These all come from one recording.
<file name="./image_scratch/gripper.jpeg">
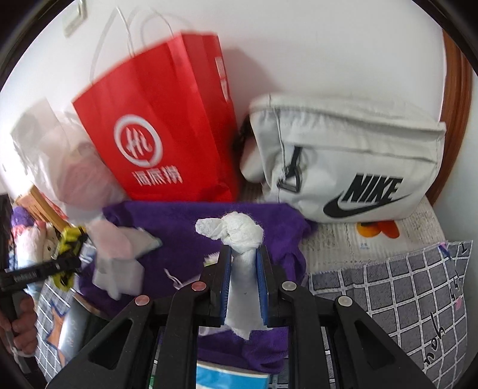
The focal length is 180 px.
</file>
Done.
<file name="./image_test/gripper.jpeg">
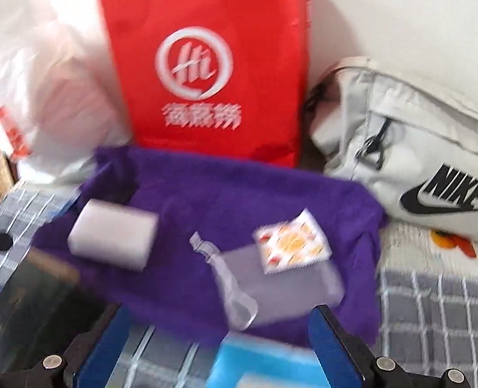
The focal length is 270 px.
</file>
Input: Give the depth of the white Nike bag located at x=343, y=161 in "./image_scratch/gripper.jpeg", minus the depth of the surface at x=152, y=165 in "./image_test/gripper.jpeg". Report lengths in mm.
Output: -169 mm
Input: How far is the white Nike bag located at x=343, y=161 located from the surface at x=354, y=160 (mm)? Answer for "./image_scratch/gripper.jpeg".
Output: roughly 15 mm
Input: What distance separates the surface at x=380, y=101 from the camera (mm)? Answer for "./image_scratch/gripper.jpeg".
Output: roughly 231 mm
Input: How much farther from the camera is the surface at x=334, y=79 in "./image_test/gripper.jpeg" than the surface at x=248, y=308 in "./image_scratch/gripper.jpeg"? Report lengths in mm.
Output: 196 mm
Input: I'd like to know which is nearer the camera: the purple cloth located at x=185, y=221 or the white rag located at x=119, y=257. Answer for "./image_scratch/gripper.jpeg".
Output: the white rag
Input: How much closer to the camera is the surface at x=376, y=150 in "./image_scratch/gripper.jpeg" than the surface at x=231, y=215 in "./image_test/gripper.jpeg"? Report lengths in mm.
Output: 128 mm
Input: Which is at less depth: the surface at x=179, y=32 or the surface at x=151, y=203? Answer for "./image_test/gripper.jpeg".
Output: the surface at x=179, y=32
